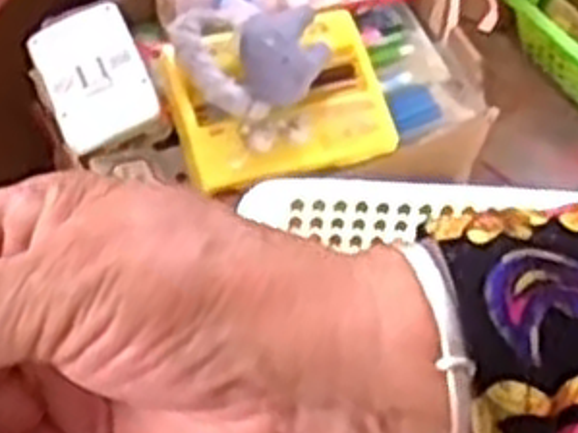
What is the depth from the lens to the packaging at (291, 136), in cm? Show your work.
Edges: (174, 127), (379, 81)
Physical size parallel to the image plane ≈ 11.4 cm
Size in the image = √((379 - 174)² + (127 - 81)²) = 210 px
Focal length ≈ 1290 px
Depth = focal length · physical size / size in the image = 1290 · 11.4 / 210 = 70.0 cm
